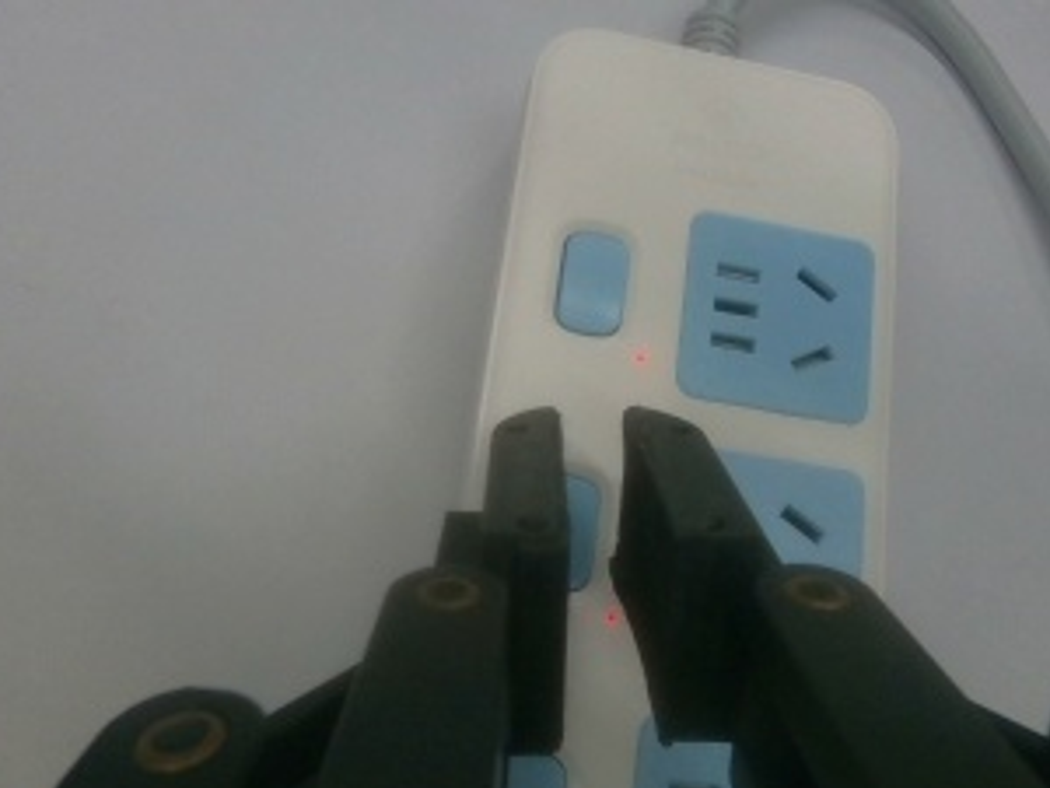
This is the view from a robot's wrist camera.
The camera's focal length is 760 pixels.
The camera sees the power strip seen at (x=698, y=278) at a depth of 133 mm.
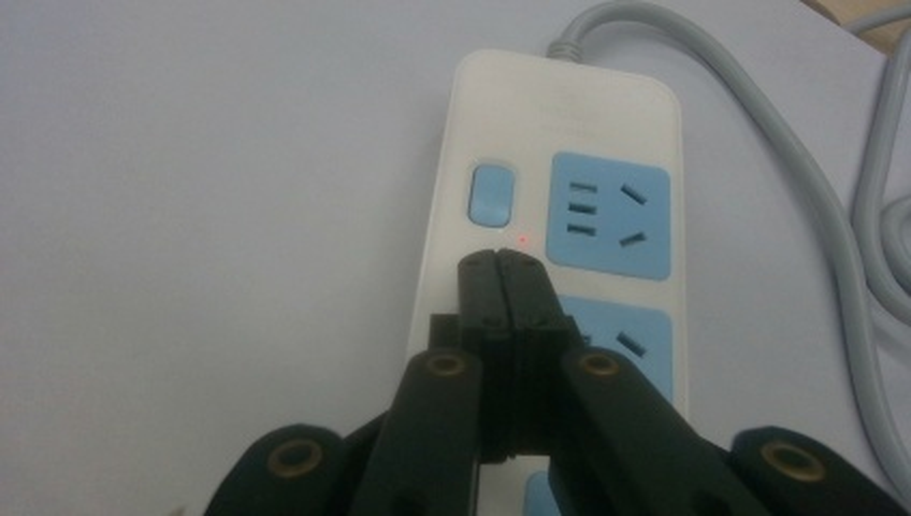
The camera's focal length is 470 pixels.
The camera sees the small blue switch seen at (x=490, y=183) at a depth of 131 mm.
